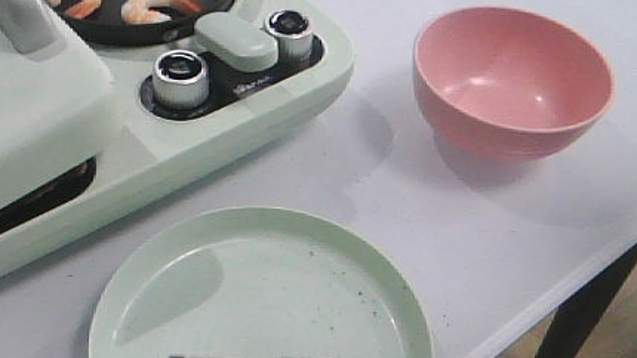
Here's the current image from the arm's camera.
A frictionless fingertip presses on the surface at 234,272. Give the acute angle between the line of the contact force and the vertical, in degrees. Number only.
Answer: 1
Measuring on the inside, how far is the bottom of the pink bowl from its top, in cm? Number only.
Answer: 5.6
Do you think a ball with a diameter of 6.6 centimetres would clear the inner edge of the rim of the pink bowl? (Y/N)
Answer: Y.
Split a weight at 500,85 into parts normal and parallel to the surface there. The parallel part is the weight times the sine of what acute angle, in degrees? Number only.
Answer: 29
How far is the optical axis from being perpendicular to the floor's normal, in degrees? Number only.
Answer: 46
